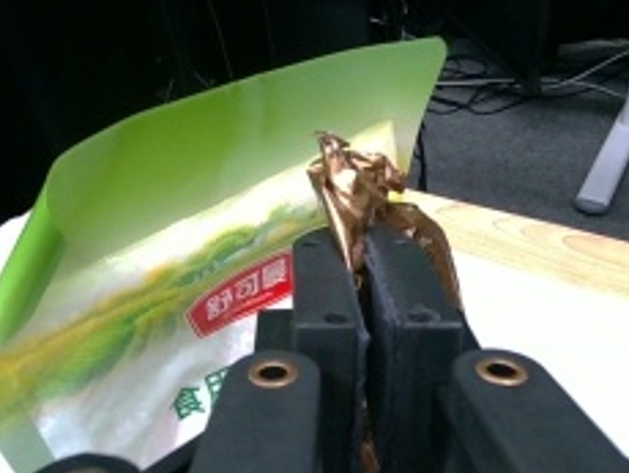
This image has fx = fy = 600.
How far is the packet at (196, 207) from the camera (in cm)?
15.2
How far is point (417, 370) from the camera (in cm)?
7.8
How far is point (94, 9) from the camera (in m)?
1.279
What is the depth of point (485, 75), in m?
1.868
